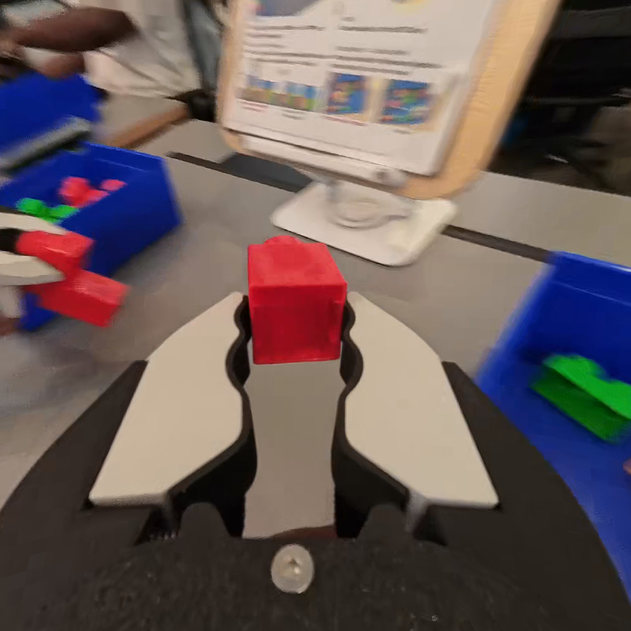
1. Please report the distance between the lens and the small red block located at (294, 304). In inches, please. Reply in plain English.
The small red block located at (294, 304) appears at a camera distance of 4.5 inches.
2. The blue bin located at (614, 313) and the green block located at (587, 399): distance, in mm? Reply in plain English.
Straight-line distance, the blue bin located at (614, 313) to the green block located at (587, 399): 69 millimeters.
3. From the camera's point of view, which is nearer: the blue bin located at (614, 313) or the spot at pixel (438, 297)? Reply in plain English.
Between the blue bin located at (614, 313) and the spot at pixel (438, 297), the one more in the foreground is the blue bin located at (614, 313).
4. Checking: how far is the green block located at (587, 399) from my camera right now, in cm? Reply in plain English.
In camera coordinates, the green block located at (587, 399) has a depth of 28.2 centimeters.
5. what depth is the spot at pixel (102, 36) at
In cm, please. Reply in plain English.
Looking through the camera, the spot at pixel (102, 36) is about 110.9 centimeters away.
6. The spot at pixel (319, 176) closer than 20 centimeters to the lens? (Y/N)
N
